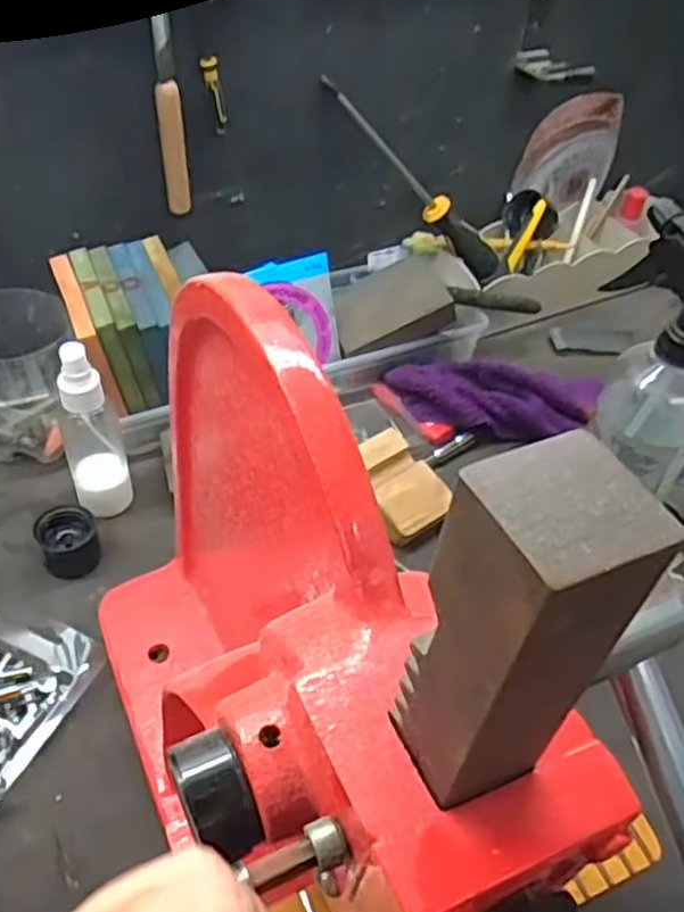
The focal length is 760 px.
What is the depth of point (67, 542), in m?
0.516
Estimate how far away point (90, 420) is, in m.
0.509
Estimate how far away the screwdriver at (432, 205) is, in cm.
65.4
